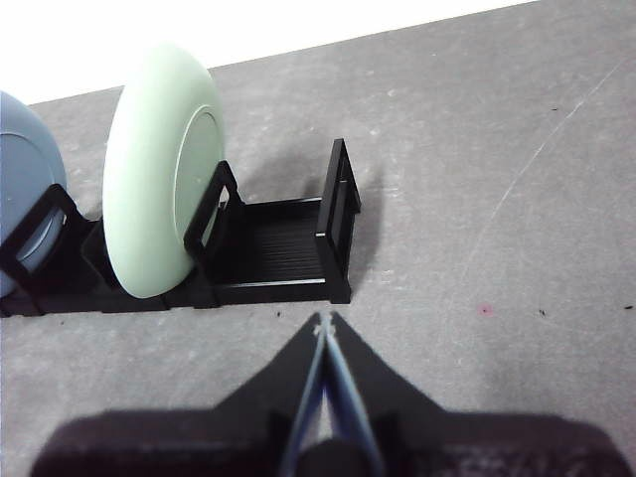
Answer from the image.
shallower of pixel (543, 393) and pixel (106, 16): pixel (543, 393)
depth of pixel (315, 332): 0.112 m
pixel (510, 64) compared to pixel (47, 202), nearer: pixel (47, 202)
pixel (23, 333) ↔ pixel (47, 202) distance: 0.128 m
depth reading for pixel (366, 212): 0.427 m
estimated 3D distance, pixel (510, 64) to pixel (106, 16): 0.638 m
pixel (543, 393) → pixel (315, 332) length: 0.222 m
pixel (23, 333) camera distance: 0.426 m
